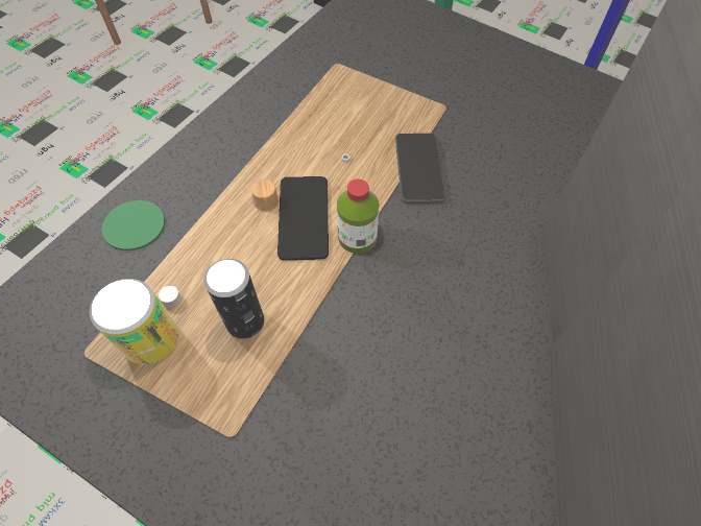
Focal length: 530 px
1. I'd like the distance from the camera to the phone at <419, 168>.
around 89.5 cm
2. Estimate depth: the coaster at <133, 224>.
around 84.5 cm
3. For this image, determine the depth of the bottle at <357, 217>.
around 74.2 cm
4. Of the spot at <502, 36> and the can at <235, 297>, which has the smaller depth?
the can at <235, 297>
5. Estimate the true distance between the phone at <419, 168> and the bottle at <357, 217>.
around 21.2 cm
